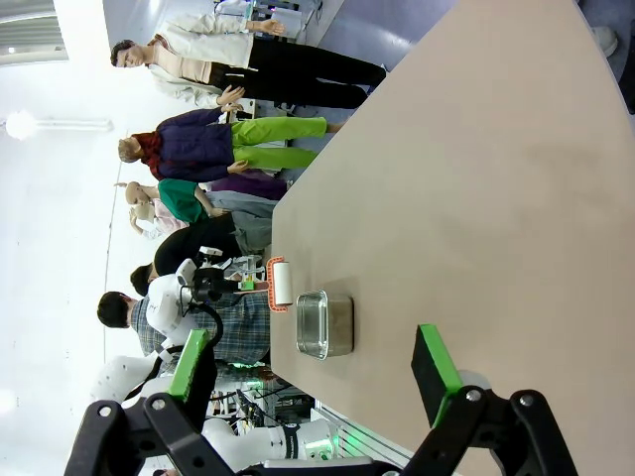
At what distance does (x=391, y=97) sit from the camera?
56.2 cm

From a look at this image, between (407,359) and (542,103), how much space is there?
0.365 meters

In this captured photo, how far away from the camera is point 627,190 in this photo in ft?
0.665

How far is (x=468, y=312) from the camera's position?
1.219 feet

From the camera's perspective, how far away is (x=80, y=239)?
427.8 cm

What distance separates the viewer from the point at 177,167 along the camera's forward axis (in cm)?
249.3

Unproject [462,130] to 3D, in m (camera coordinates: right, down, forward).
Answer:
(0.174, -0.138, 0.398)

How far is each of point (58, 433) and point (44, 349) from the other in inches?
50.23

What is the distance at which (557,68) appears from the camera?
26.1cm

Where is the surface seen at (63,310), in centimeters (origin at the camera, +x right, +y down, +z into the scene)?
(-353.3, 91.8, 402.9)

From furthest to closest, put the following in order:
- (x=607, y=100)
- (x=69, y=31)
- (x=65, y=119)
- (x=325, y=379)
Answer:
(x=65, y=119) > (x=69, y=31) > (x=325, y=379) > (x=607, y=100)

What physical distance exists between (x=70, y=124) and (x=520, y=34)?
5908mm

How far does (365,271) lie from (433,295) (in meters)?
0.190

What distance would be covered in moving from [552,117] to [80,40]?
5.275 meters

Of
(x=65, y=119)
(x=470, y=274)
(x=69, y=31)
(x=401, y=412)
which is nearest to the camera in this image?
(x=470, y=274)

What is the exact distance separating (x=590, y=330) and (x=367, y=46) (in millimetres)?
2835

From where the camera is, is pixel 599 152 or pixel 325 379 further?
pixel 325 379

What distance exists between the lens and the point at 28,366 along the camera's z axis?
12.046 ft

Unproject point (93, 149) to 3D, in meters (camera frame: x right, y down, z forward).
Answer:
(-3.353, -1.417, 4.504)

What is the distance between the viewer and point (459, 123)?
40.3 cm

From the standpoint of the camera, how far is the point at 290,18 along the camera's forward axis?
371.1cm

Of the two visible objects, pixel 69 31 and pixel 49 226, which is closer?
pixel 69 31
